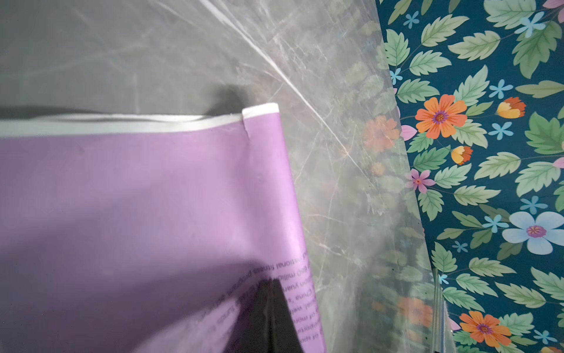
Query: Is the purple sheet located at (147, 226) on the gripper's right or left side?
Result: Left
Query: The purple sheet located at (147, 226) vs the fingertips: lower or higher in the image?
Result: Higher
